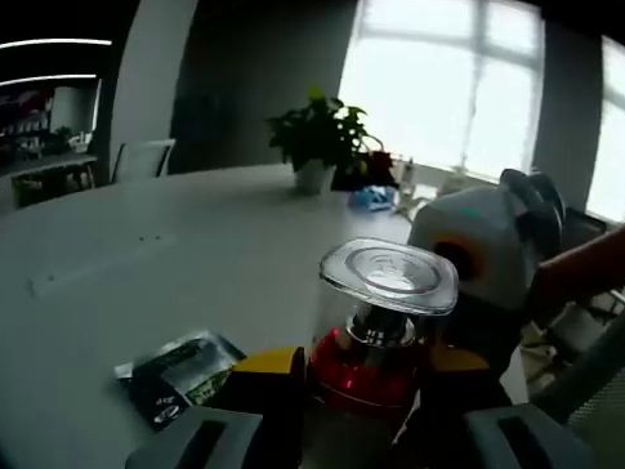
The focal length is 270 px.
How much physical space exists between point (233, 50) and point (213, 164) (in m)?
1.26

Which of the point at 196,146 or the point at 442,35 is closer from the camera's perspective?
the point at 442,35

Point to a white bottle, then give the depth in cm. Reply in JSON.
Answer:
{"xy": [357, 429], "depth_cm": 7.9}

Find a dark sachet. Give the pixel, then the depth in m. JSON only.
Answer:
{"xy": [177, 371], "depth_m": 0.198}

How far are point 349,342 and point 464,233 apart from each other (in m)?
0.07

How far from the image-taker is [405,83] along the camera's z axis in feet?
6.31

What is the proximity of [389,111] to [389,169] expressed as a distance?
86.3 cm

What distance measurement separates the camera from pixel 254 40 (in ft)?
7.32

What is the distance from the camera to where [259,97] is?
91.83 inches

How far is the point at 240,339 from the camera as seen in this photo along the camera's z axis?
25.8 centimetres

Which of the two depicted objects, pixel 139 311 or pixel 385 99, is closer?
pixel 139 311

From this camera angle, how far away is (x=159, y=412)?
0.502 ft

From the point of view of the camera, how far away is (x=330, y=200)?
87.3cm

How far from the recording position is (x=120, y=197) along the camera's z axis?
2.140ft

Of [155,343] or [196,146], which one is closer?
[155,343]

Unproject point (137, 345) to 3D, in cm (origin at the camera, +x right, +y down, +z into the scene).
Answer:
(-18.0, 10.9, 21.5)

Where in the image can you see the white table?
[106,300]

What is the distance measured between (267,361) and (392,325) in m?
0.05

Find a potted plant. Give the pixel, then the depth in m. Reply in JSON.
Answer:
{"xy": [325, 146], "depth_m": 0.850}

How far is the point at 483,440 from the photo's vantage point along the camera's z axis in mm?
41

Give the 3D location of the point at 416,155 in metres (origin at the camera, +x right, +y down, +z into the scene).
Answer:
(0.833, -0.647, 2.029)
